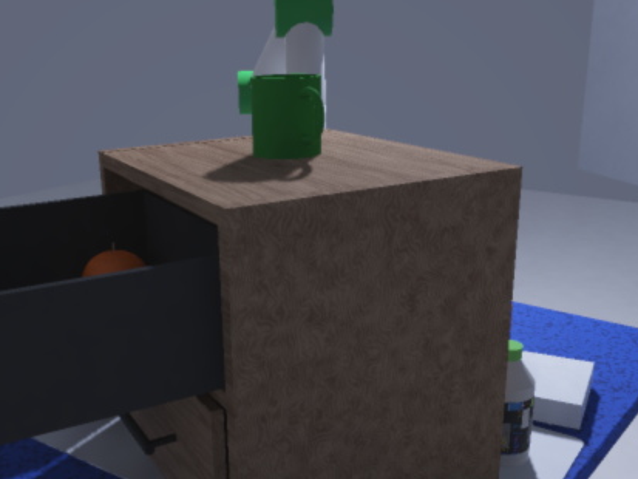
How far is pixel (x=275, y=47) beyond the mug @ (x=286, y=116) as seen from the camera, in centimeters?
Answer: Just about 66.7 cm.
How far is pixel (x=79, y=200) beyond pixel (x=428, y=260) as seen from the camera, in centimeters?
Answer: Just about 13.5 cm.
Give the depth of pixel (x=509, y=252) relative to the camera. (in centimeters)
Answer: 74.6 cm or so.
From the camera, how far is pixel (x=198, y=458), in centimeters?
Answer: Approximately 68.4 cm.
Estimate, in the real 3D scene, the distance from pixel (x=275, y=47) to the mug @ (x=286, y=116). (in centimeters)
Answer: About 71.0 cm.
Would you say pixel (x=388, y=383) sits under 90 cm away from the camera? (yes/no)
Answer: Yes
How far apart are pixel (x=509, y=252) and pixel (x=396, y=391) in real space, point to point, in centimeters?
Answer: About 17.3 cm apart.
